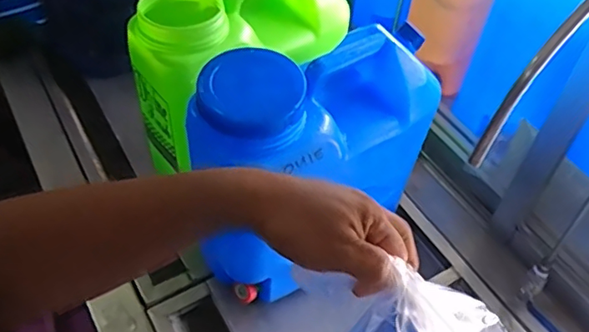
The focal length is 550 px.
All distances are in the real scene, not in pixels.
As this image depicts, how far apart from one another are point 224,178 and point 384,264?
119mm

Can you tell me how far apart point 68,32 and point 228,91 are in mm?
949

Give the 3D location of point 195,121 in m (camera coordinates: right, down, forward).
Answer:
(-0.120, -0.054, 0.667)

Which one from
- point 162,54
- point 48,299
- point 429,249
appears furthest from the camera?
point 429,249

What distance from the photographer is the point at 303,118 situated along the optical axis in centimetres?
64.0

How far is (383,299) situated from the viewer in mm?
380

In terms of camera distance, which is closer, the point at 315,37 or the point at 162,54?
the point at 162,54

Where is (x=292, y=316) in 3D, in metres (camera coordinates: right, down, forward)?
(-0.003, 0.251, 0.915)

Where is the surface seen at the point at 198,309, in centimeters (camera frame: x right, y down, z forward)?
(-16.7, 25.2, 95.9)

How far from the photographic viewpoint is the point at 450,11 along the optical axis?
45.01 inches

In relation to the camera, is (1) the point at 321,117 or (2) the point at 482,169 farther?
(2) the point at 482,169

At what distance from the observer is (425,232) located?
1027 millimetres

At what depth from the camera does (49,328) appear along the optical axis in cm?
113.0

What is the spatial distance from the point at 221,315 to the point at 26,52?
2.909 feet

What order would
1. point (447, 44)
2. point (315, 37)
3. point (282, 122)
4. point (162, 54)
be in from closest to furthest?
1. point (282, 122)
2. point (162, 54)
3. point (315, 37)
4. point (447, 44)

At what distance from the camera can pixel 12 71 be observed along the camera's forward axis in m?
1.306

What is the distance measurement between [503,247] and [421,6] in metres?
0.533

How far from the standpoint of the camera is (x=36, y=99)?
1.265 metres

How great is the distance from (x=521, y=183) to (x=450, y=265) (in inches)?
7.83

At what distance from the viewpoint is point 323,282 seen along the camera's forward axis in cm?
92.5

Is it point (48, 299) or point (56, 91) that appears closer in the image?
point (48, 299)

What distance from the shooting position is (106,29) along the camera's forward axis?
1.292 m

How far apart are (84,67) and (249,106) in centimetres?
94.1
